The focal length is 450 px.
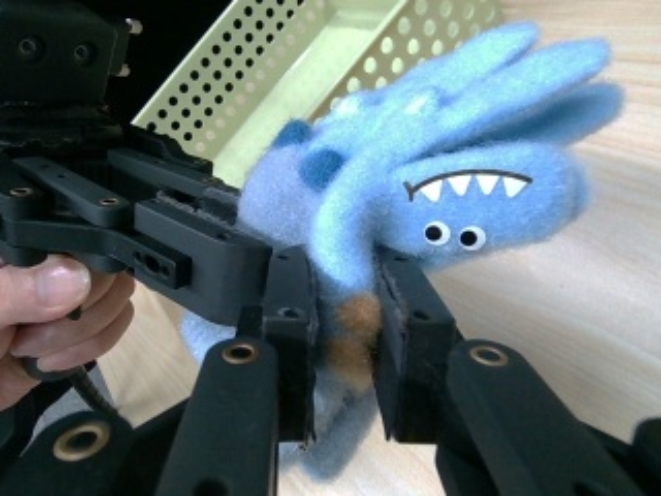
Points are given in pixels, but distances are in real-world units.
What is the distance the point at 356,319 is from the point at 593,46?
0.069 metres

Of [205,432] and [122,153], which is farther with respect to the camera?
[122,153]

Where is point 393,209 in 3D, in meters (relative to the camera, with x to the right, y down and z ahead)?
(0.013, -0.008, 0.097)

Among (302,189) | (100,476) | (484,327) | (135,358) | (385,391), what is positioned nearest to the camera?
(100,476)

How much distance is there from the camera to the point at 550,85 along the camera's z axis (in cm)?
9.0

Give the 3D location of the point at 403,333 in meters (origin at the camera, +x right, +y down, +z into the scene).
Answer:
(0.011, 0.014, 0.073)

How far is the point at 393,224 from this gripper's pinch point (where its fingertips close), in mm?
24

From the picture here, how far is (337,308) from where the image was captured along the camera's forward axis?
3.58 inches

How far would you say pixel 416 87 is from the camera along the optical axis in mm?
109

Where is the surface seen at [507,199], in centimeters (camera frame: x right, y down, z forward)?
(3.3, -0.9, 8.8)

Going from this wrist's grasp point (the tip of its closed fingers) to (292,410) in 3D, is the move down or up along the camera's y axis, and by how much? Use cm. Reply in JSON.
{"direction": "down", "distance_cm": 2.0}

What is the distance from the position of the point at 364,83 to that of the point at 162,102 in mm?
211

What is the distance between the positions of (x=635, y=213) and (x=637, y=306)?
0.045 meters

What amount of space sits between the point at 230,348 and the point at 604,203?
0.217 meters

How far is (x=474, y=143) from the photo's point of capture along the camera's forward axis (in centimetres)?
9.5

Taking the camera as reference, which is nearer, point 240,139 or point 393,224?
point 393,224

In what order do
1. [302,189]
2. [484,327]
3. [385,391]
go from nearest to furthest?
[385,391] → [302,189] → [484,327]

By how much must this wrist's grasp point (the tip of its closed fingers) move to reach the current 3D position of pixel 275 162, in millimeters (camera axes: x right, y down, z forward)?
(-13, -28, 2)

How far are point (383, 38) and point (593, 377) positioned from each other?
0.642 ft

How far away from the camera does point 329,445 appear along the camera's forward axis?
9.4 cm

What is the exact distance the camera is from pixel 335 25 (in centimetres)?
43.5

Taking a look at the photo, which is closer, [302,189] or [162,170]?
[302,189]

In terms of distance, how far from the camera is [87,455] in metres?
0.049

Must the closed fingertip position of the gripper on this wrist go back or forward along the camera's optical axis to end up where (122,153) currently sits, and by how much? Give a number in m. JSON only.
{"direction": "forward", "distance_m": 0.051}

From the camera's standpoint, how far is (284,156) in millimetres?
114

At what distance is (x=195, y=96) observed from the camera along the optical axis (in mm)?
401
